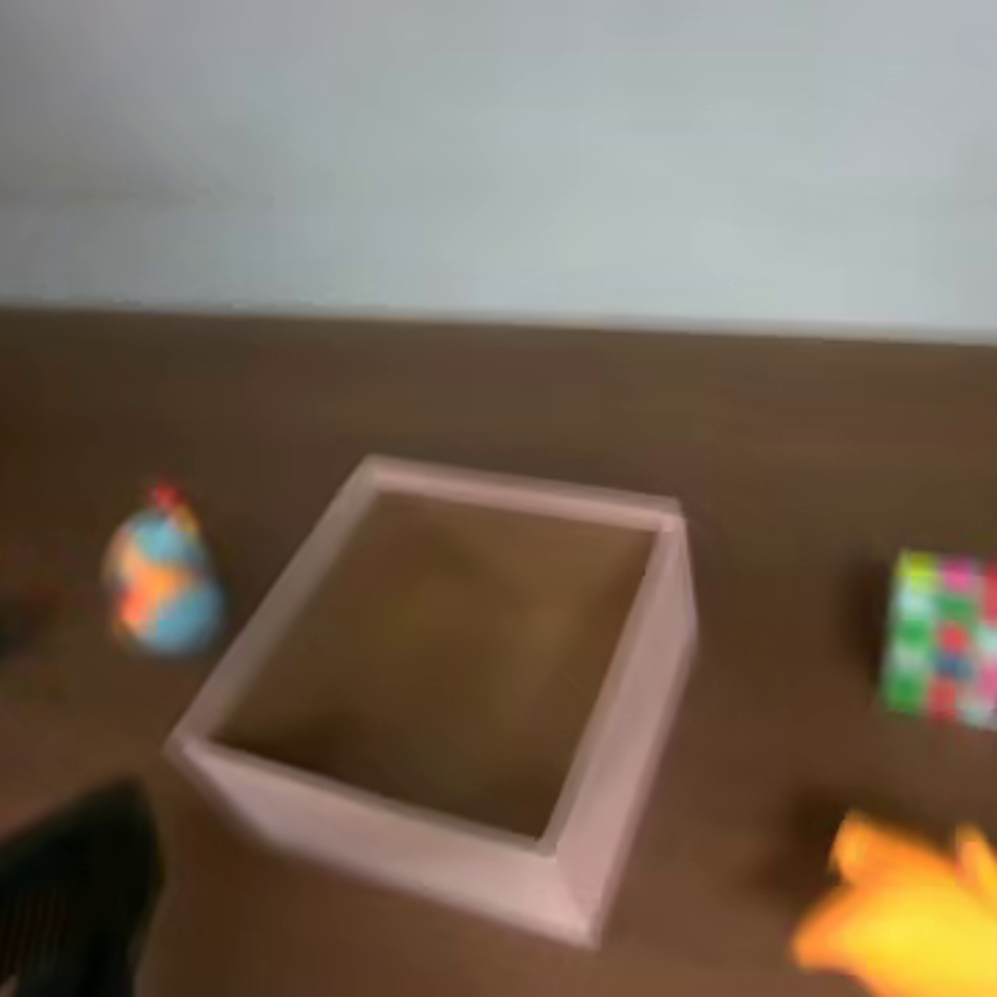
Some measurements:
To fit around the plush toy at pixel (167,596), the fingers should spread six centimetres.
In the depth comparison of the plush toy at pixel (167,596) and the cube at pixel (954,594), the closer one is the cube.
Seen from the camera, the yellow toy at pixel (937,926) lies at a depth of thirty-four centimetres.
